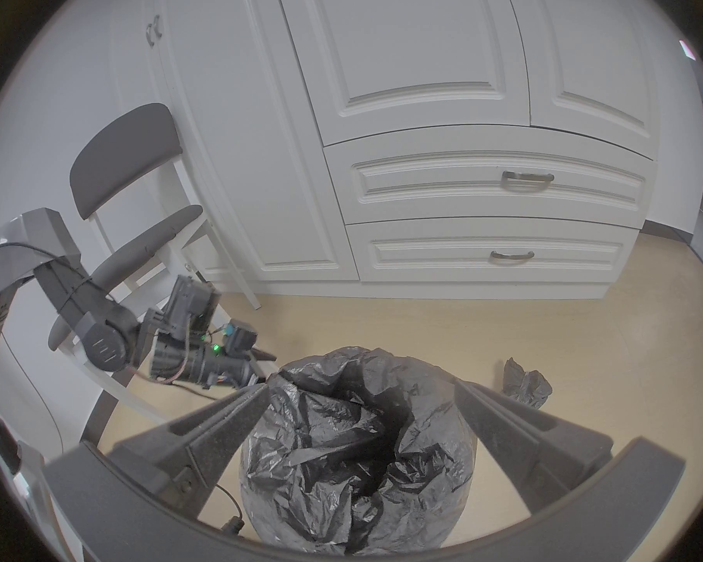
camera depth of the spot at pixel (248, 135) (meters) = 0.376
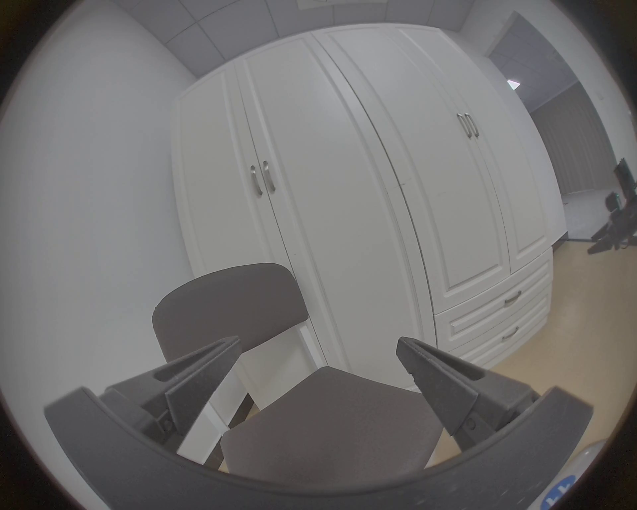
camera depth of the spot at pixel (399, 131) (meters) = 0.456
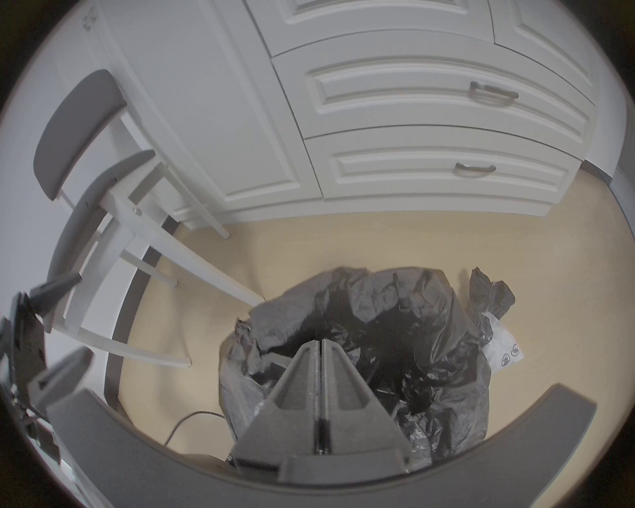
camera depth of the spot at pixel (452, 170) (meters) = 0.319
